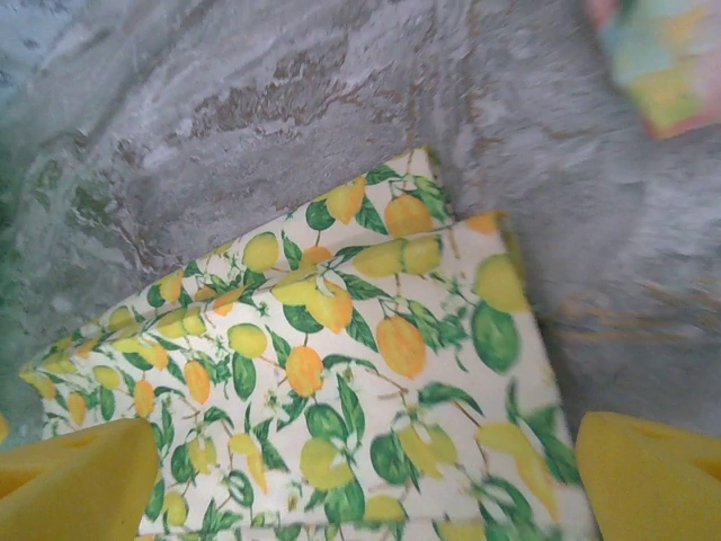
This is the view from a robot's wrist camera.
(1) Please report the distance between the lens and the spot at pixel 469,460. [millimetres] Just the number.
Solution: 150
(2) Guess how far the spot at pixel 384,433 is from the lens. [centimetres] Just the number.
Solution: 17.3
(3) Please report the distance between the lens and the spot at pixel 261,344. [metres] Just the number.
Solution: 0.209
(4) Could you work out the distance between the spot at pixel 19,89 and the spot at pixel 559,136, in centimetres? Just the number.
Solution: 53.1
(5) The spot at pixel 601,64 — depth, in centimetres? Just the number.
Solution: 15.4
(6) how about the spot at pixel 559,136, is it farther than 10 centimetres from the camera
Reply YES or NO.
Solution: YES
